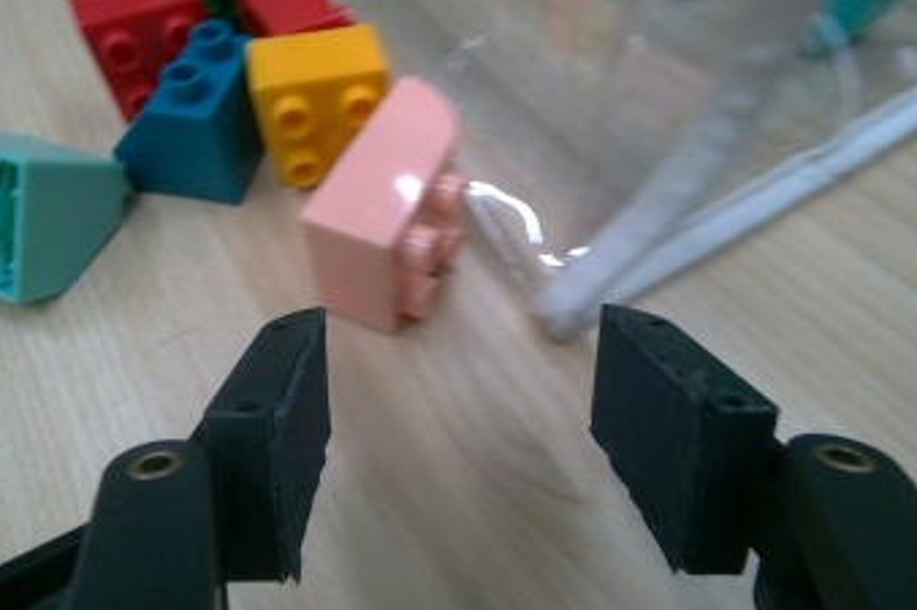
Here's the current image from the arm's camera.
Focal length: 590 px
Operator: Width of the blue brick at pixel (196, 117) please.
Robot: 2.9 centimetres.
Operator: Distance from the blue brick at pixel (196, 117) to the pink brick at pixel (383, 220)?
A) 2.8 centimetres B) 11.3 centimetres C) 5.6 centimetres D) 22.7 centimetres
Robot: C) 5.6 centimetres
Operator: which is deeper the mint-green brick at pixel (9, 215) or the red bricks at pixel (131, 47)
A) the red bricks B) the mint-green brick
Robot: A) the red bricks
Operator: The yellow brick at pixel (318, 98) is how far from the camera?
A) 13.9 centimetres B) 4.7 centimetres C) 8.0 centimetres D) 23.9 centimetres
Robot: A) 13.9 centimetres
Operator: Which one is closer up, the blue brick at pixel (196, 117) or the pink brick at pixel (383, 220)?
A) the blue brick B) the pink brick
Robot: B) the pink brick
